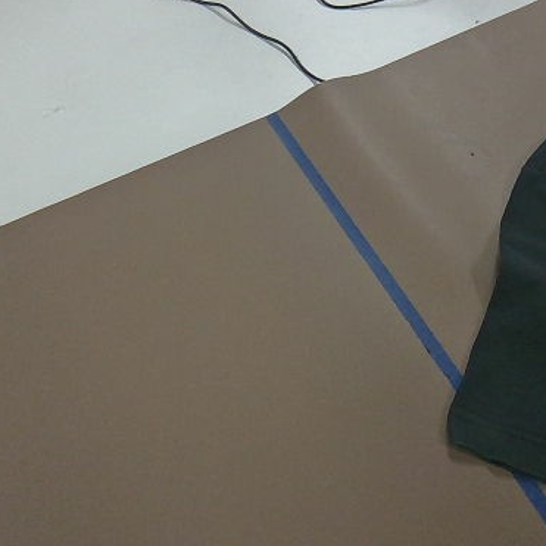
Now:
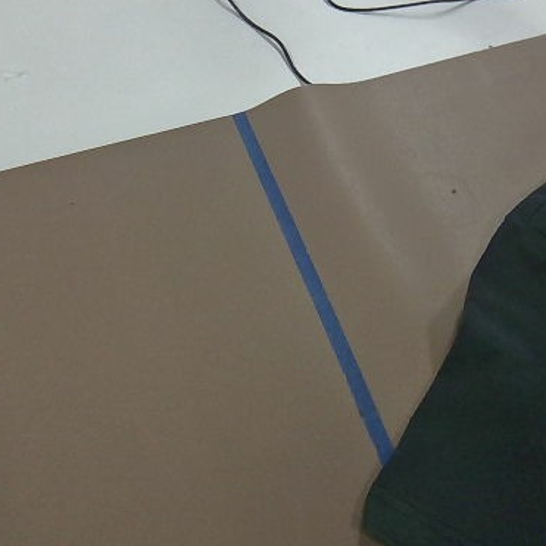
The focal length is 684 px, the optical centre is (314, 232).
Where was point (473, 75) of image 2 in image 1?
[471, 50]
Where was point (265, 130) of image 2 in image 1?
[297, 125]
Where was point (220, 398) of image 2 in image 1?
[306, 355]
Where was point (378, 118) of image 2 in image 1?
[396, 99]
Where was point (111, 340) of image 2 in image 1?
[204, 321]
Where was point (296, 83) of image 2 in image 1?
[309, 81]
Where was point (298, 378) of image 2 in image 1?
[369, 330]
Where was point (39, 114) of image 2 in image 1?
[83, 142]
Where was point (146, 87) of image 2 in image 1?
[174, 104]
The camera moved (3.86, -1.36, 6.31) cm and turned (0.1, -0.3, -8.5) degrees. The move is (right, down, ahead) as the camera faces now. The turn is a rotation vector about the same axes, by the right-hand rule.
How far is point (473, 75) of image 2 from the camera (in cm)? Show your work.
In image 1: (471, 50)
Lens distortion: small
Without the rotation = (471, 50) rotated by (-0.1, 0.3, 8.5) degrees = (500, 77)
Parallax in x = 500 − 473 = 27 px
Pixels from centre = 500 − 314 = 186 px
Depth = (focal length × move right − pixels from centre × move ahead) / parallax = (684 × 3.86 − 186 × 6.31) / 27 = (2640.24 − 1173.66) / 27 = 1466.58 / 27 = 54.3 cm
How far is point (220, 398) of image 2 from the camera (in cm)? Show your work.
In image 1: (306, 355)
Lens distortion: small
Without the rotation = (306, 355) rotated by (-0.1, 0.3, 8.5) degrees = (291, 354)
Parallax in x = 291 − 220 = 71 px
Pixels from centre = 291 − 314 = -23 px
Depth = (focal length × move right − pixels from centre × move ahead) / parallax = (684 × 3.86 − (-23) × 6.31) / 71 = (2640.24 − (-145.13)) / 71 = 2785.37 / 71 = 39.2 cm
